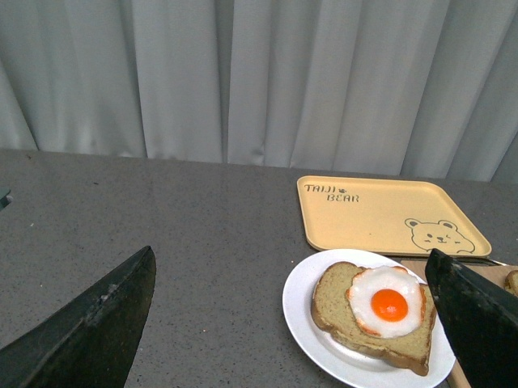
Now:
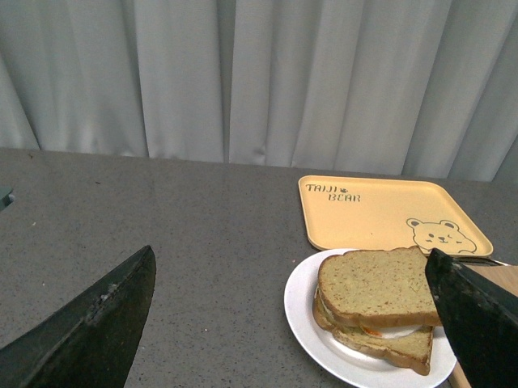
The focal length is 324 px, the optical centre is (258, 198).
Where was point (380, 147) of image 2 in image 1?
[378, 147]
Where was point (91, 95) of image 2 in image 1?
[89, 96]
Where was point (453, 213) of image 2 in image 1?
[452, 213]
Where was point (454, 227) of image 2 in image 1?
[452, 227]
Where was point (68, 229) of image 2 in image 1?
[66, 230]
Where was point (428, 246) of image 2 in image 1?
[426, 246]
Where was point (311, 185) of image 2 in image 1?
[309, 185]
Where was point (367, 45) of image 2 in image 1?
[365, 45]
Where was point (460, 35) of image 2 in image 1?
[458, 36]
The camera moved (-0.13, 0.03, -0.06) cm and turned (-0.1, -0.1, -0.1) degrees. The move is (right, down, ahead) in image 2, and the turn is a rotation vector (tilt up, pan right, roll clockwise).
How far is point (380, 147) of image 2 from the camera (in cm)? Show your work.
Same point in image 1: (378, 147)
Lens distortion: small
Corrected for the turn = (378, 147) rotated by (0.1, 0.1, 0.1) degrees = (379, 147)
Disparity in x = 379 - 380 = -1 px, too small to triangulate
Depth ~ 71.6 cm
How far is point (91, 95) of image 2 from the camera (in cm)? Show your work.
Same point in image 1: (89, 96)
Lens distortion: small
Corrected for the turn = (89, 96) rotated by (0.1, 0.1, 0.1) degrees = (90, 95)
Disparity in x = 90 - 91 = -1 px, too small to triangulate
Depth ~ 66.0 cm
